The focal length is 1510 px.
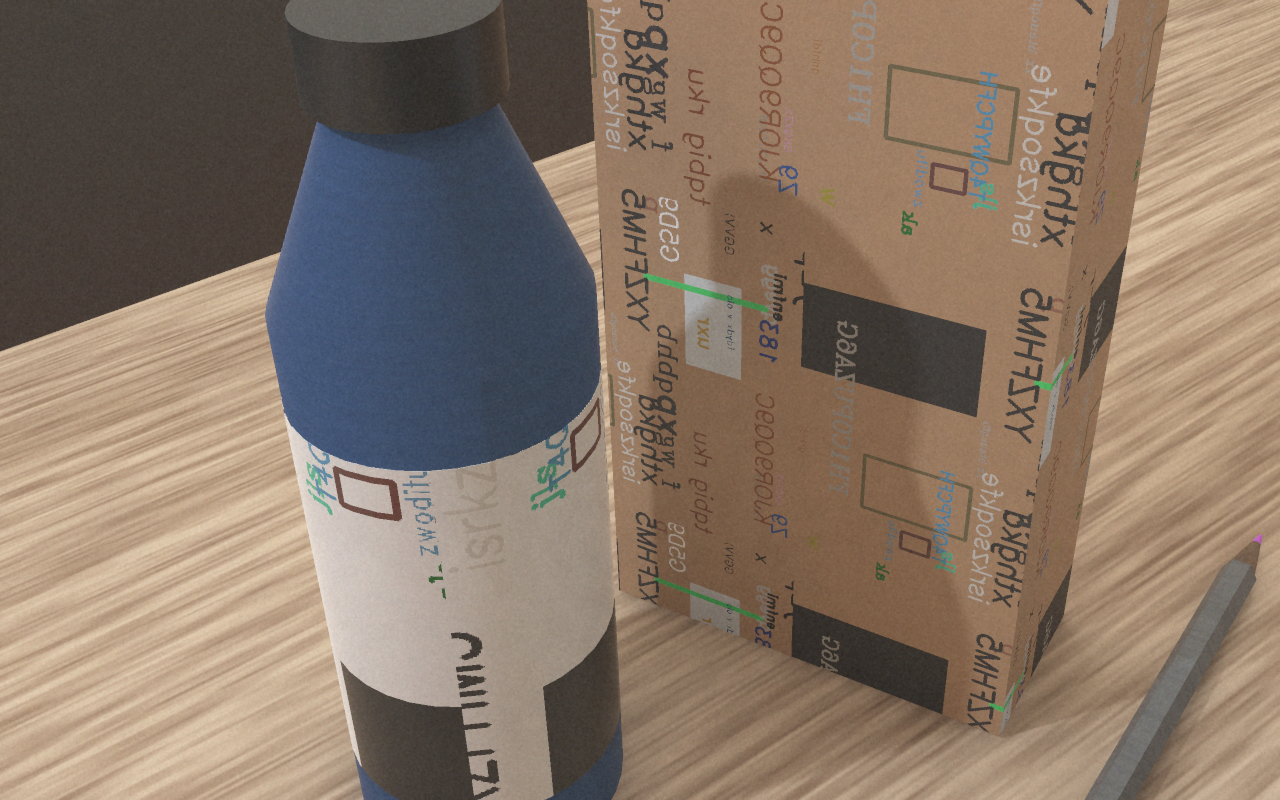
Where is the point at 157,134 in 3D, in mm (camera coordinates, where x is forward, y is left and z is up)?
(539, 172, 95)

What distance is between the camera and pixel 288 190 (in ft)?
1.910

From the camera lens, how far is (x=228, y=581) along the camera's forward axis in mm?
345

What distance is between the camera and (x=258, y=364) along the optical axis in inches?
16.48

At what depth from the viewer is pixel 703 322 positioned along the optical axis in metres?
0.283

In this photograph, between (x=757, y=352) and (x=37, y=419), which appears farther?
(x=37, y=419)

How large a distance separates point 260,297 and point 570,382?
24.3cm

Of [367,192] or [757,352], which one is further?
[757,352]

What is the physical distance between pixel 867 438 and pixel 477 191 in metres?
0.098

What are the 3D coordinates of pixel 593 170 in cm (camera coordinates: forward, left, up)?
(51.1, 1.6, 7.7)

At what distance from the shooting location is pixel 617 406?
0.307 meters

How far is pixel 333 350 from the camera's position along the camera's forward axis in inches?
8.55

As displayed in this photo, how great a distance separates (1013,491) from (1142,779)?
0.212 feet

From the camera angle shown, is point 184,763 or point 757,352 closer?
point 757,352

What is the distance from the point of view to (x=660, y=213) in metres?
0.275

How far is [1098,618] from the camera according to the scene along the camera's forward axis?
1.067ft

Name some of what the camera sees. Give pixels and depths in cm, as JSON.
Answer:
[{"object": "bottle", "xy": [446, 415], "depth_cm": 21.9}]
